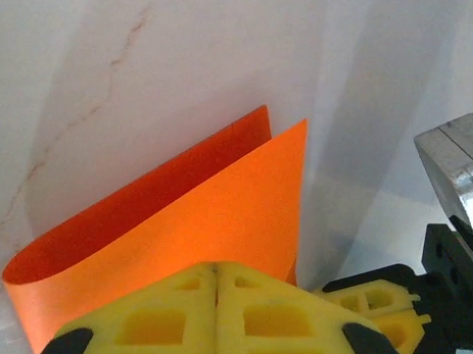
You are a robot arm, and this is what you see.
> Estimate how far from the lens the orange sheet @ (223, 201) is.
a) 3.4 in
b) 5.3 in
c) 8.3 in
b)
> How far is the orange sheet @ (223, 201) laterally from where the fingertips are?
0.1 in to the right.
